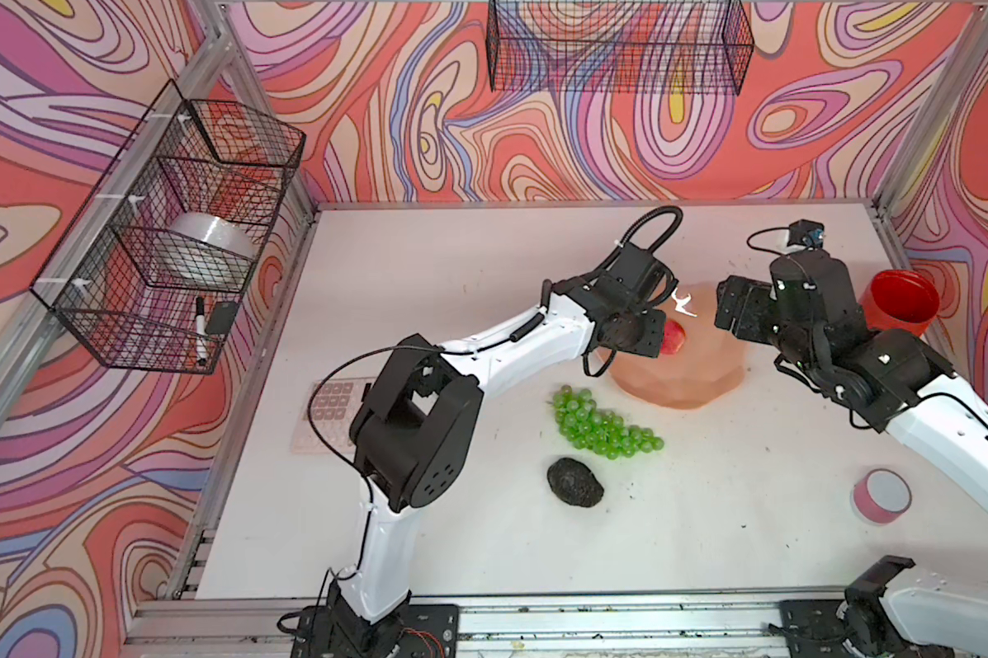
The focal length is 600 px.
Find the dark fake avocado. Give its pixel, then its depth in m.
(569, 477), 0.828 m
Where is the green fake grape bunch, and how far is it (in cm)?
(579, 420), 87.8 cm
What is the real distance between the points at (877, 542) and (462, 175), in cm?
93.9
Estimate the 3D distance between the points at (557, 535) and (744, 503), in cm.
26.8
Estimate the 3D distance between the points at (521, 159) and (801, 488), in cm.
76.1
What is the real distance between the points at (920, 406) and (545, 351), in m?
0.334
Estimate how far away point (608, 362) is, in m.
0.826
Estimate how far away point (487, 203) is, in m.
1.272
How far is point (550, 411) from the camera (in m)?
0.941
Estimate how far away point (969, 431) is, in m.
0.478
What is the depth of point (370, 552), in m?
0.583
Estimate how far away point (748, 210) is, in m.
1.258
